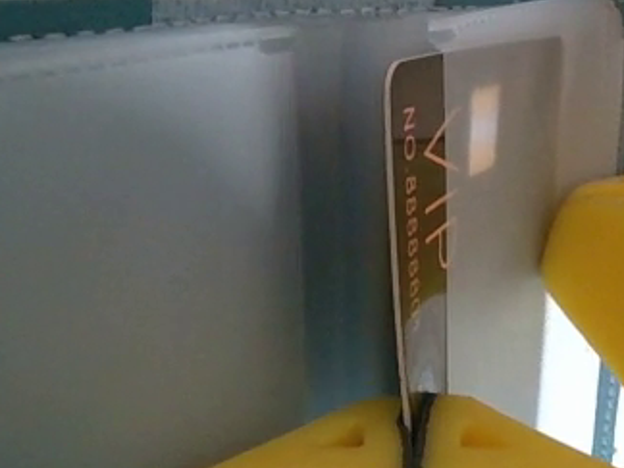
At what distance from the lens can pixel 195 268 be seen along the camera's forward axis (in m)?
0.073

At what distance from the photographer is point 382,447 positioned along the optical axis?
0.079 metres

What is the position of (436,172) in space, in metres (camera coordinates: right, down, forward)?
(0.014, -0.007, 0.087)

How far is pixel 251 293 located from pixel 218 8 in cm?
3.2

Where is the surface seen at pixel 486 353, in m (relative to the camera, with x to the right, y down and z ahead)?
(0.026, 0.018, 0.113)

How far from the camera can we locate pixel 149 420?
73mm

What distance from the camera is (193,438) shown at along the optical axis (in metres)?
0.077

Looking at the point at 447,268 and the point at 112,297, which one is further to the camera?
the point at 447,268

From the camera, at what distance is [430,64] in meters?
0.084

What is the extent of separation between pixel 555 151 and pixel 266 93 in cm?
5.6

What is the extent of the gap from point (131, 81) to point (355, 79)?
0.085 feet

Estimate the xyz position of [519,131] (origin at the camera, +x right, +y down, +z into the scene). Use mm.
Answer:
(29, -14, 103)

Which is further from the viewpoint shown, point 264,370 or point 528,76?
point 528,76

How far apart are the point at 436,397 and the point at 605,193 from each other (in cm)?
4.6

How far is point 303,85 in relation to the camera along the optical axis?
78 millimetres

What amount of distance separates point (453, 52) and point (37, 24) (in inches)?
1.77

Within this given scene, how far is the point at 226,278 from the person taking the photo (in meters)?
0.075

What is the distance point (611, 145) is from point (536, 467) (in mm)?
71

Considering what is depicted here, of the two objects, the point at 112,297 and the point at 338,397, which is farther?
the point at 338,397

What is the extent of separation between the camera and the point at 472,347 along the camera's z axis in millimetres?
108

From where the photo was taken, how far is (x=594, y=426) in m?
0.157
